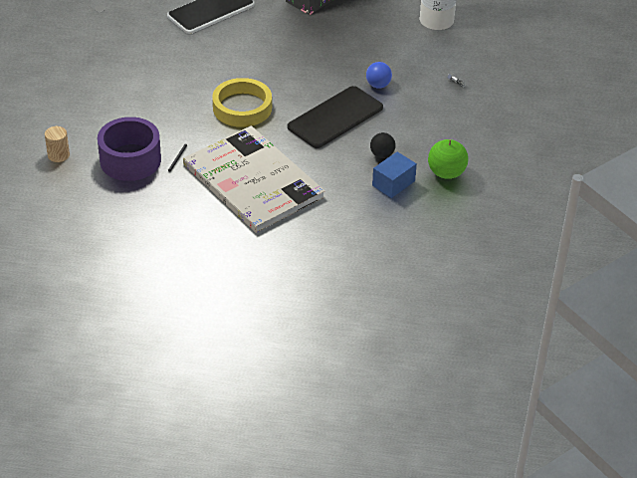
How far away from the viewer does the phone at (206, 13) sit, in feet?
8.2
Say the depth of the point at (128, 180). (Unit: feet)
7.2
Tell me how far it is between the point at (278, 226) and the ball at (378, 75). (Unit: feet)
1.2
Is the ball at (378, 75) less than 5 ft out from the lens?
no
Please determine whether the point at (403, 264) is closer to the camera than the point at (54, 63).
yes
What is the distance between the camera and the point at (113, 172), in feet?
7.2
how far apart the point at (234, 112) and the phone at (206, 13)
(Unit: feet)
1.0
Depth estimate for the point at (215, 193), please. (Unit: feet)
7.2
